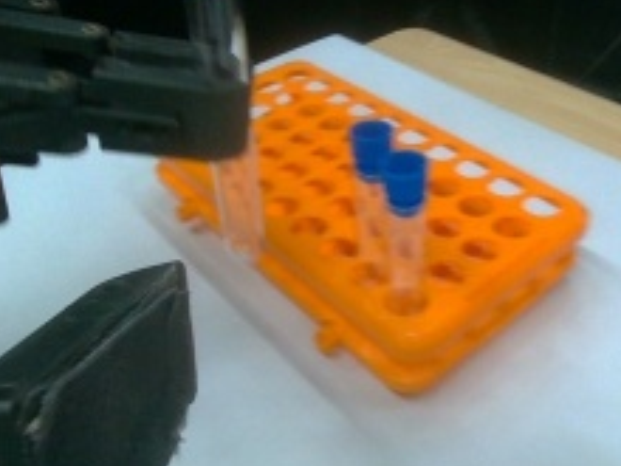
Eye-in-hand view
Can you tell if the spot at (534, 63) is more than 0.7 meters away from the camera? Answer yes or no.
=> Yes.
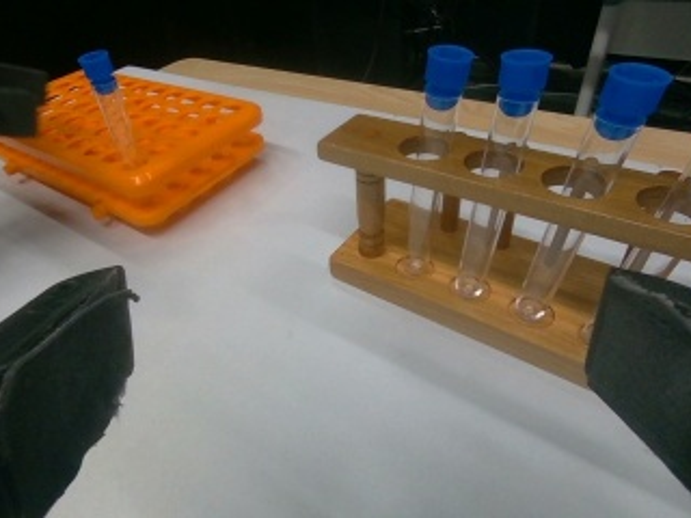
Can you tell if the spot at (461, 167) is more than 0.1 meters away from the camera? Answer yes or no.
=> Yes.
